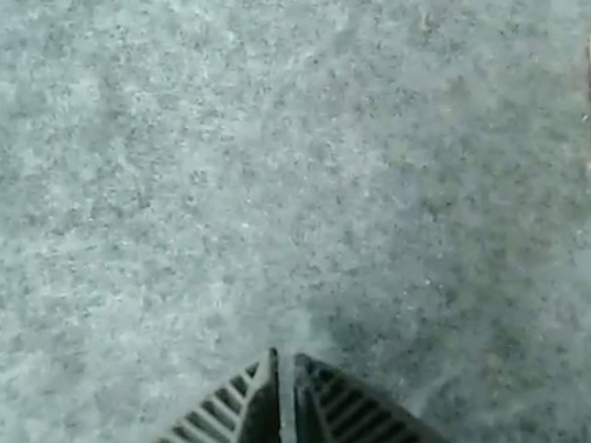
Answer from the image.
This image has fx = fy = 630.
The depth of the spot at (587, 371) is 14.2 cm.
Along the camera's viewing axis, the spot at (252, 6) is 15.6 cm out.
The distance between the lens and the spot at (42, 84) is 15.2 cm.
